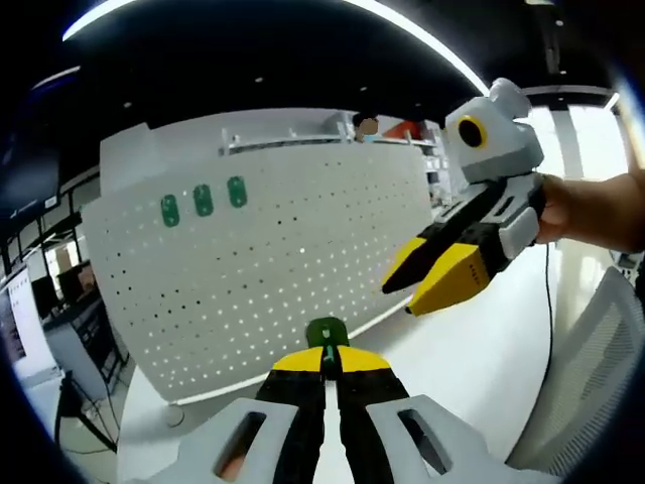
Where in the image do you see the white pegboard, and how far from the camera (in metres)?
(292, 272), 0.337 metres

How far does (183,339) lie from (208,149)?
2775 millimetres

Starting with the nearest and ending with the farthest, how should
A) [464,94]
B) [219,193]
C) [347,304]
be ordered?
1. [219,193]
2. [347,304]
3. [464,94]

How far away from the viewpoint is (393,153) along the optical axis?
1.389 feet

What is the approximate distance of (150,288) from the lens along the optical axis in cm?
22.6

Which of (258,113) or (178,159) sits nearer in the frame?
(178,159)

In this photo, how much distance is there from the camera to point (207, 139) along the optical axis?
2235 millimetres

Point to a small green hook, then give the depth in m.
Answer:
(326, 333), 0.120 m

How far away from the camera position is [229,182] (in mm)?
273

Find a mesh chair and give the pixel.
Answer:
(600, 373)

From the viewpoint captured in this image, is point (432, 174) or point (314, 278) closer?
point (314, 278)

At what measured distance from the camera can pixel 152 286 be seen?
0.228 meters

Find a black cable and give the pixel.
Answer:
[547,287]

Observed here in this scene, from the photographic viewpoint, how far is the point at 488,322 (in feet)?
1.030

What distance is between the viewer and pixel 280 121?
8.862 ft

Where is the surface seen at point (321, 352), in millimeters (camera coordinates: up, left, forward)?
(-54, 2, 101)

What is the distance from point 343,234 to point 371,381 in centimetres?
31.7

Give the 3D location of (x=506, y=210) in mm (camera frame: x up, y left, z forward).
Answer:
(21, -105, 90)

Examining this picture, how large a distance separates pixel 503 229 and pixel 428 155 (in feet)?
16.045

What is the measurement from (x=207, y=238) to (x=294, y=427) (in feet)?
0.913

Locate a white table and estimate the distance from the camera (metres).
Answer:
[454, 368], 0.251 metres

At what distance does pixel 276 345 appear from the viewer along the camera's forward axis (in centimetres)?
33.3
